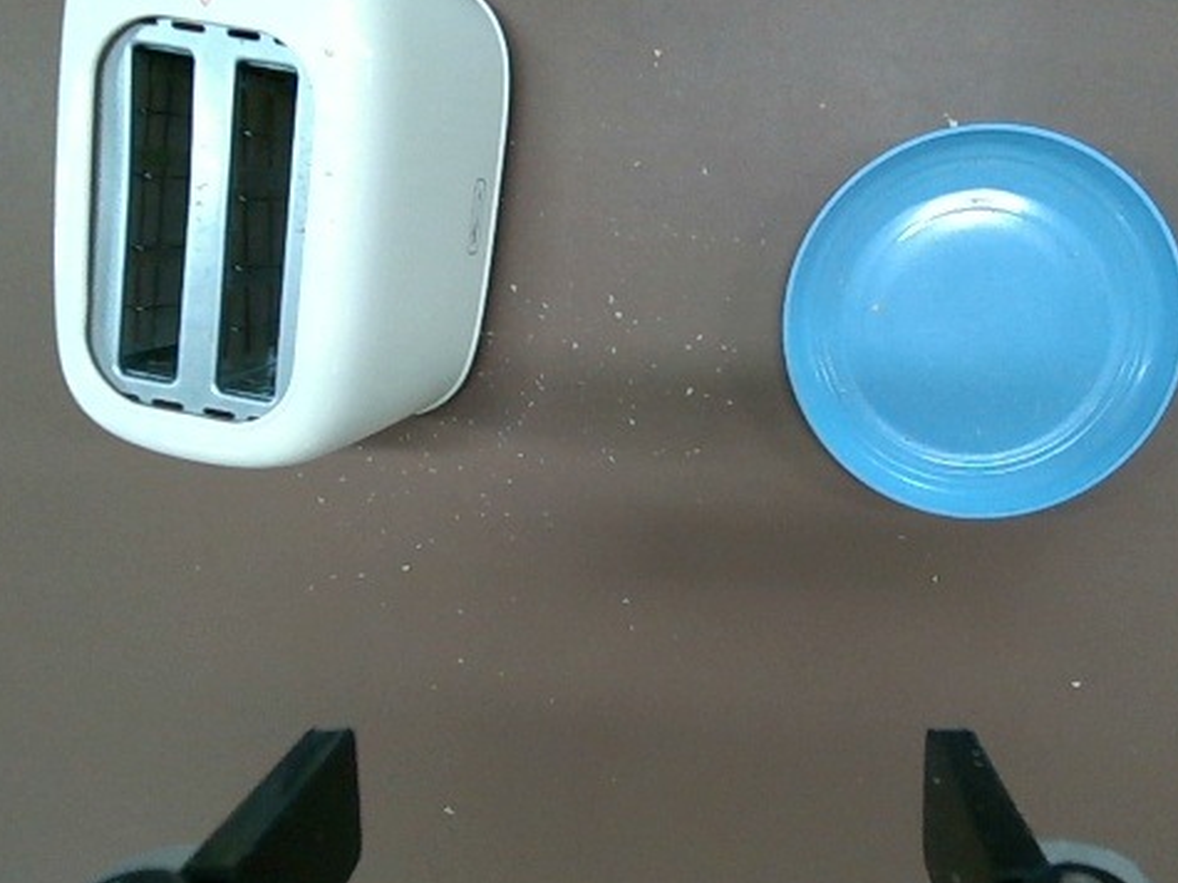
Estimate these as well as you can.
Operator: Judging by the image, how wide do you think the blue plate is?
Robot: 0.198m
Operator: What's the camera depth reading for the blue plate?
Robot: 0.496m
